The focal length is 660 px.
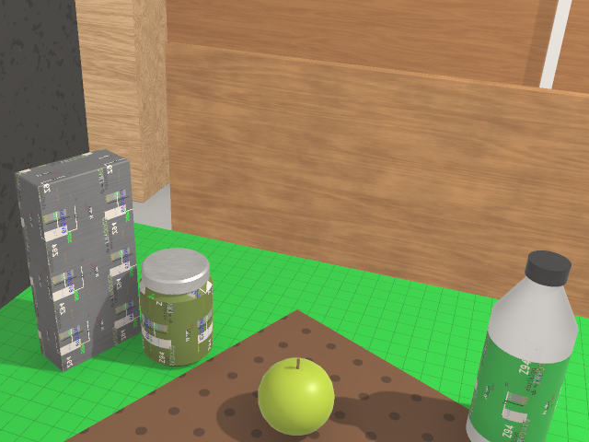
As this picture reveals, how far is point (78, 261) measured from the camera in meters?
0.57

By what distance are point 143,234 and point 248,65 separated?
0.893ft

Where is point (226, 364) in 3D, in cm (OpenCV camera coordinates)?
(-6.4, 13.5, 62.5)

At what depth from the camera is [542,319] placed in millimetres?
482

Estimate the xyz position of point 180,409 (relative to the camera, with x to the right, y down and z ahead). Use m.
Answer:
(-0.098, 0.162, 0.569)

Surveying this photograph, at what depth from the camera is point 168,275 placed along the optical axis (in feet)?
1.90

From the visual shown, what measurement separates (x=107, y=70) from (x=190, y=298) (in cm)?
215.6

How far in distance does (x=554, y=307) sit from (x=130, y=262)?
0.37 meters

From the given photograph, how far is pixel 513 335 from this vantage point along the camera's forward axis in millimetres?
490

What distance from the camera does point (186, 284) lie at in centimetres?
57.7

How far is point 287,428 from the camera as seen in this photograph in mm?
526

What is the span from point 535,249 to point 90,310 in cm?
58.5

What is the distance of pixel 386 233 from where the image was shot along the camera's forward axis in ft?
3.12

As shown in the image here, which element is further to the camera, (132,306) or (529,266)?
(132,306)

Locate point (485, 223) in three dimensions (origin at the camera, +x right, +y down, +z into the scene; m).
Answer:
(0.257, 0.003, 0.897)

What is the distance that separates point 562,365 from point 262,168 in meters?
0.56

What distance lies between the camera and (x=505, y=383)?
50.7 centimetres

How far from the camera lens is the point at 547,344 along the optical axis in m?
0.48

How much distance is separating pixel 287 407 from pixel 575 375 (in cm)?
30.0

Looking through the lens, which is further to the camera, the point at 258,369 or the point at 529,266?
the point at 258,369

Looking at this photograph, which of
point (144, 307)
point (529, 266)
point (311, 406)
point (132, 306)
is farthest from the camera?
point (132, 306)

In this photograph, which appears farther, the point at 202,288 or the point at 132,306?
the point at 132,306

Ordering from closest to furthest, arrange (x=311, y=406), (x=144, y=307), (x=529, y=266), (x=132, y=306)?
(x=529, y=266), (x=311, y=406), (x=144, y=307), (x=132, y=306)
